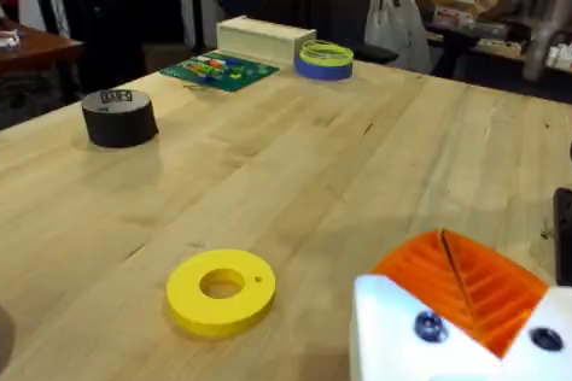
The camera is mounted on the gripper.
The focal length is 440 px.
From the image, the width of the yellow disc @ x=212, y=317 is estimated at 85 mm.
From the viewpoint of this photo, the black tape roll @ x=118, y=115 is 546 mm away.
